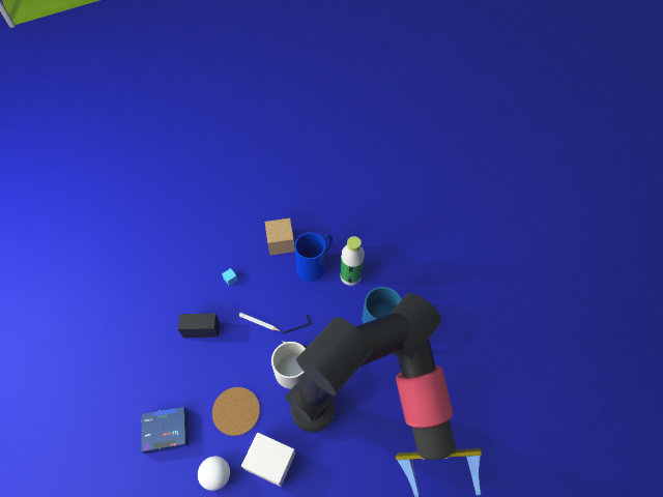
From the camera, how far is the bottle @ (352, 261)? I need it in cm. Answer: Roughly 115 centimetres
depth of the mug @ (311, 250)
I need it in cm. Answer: Roughly 125 centimetres
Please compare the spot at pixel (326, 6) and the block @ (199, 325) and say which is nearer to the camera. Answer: The block @ (199, 325)
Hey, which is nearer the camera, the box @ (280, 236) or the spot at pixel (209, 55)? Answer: The box @ (280, 236)
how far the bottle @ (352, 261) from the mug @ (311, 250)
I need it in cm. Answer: Roughly 14 centimetres
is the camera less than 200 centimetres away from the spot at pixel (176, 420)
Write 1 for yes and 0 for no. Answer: 1
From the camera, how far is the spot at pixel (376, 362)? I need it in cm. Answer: Roughly 115 centimetres
